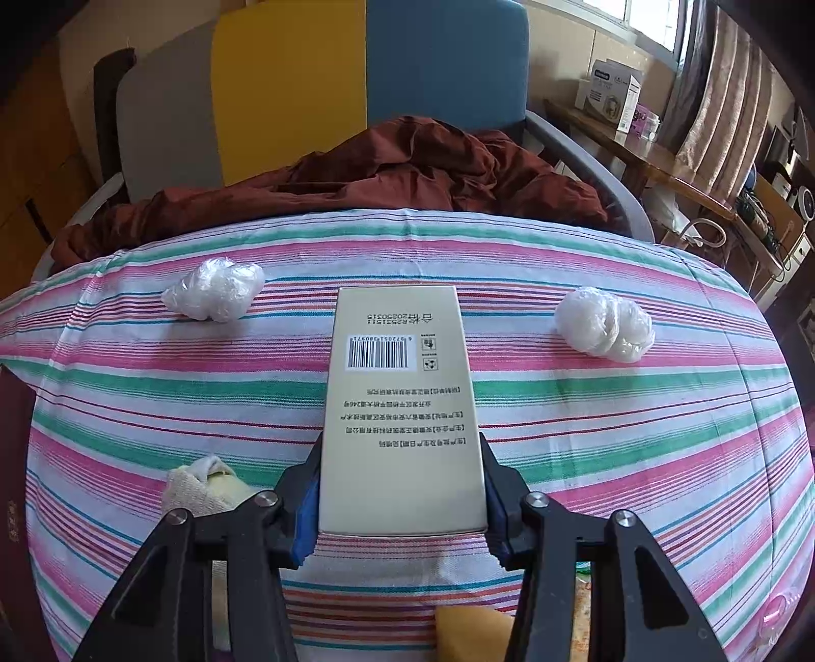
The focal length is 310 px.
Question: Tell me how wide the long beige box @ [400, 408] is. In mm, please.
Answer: Side to side, the width of the long beige box @ [400, 408] is about 49 millimetres.

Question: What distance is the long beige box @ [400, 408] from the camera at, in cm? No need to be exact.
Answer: The camera is separated from the long beige box @ [400, 408] by 10 centimetres.

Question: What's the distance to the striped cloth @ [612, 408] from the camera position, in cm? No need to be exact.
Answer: From where the picture was taken, the striped cloth @ [612, 408] is about 16 centimetres away.

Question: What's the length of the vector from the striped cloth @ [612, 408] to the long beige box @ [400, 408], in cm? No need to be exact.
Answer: The striped cloth @ [612, 408] and the long beige box @ [400, 408] are 14 centimetres apart.

